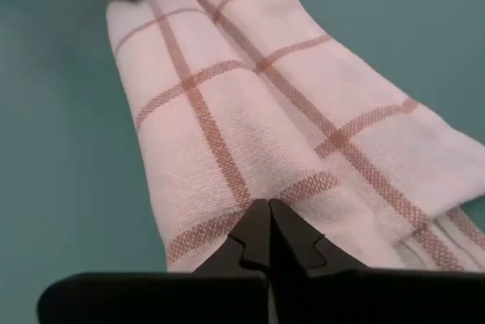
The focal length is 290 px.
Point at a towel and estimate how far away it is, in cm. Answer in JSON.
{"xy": [260, 107], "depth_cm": 12.6}
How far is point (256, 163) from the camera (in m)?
0.115
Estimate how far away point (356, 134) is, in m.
0.129
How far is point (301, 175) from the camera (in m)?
0.108
